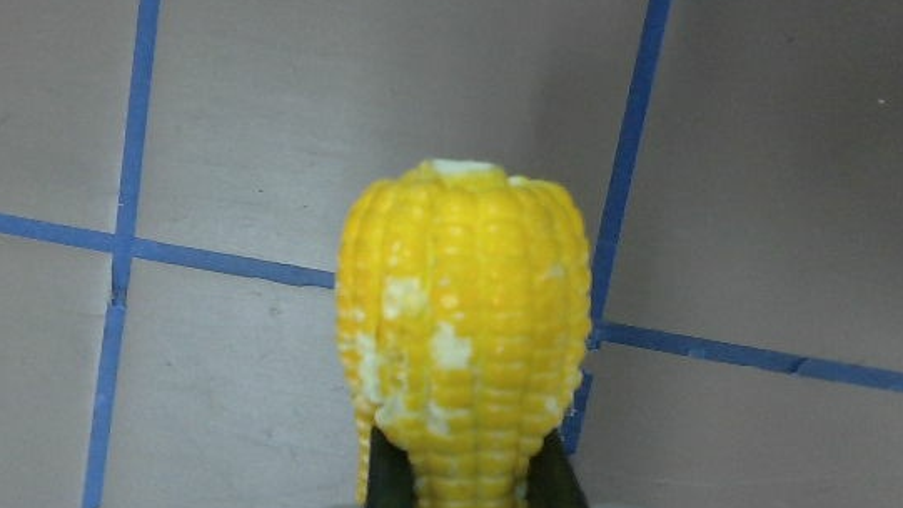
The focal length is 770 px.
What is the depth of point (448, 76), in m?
0.356
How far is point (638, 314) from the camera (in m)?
0.366
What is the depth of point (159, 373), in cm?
38.7
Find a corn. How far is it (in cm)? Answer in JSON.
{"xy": [461, 259], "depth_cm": 13.7}
